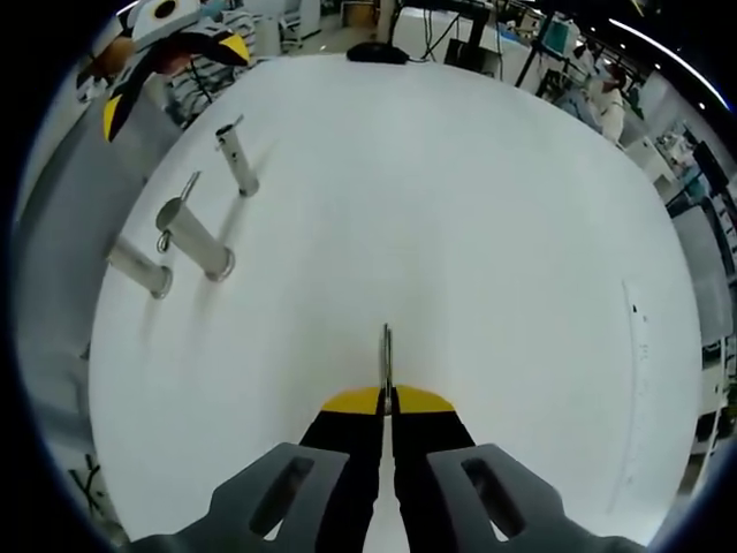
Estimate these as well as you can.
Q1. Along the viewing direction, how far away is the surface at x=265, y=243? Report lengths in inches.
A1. 6.0 in

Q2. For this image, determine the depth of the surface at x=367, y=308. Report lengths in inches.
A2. 5.6 in

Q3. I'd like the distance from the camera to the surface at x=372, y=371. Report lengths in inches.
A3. 5.1 in

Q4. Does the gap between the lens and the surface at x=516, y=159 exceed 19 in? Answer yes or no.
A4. no

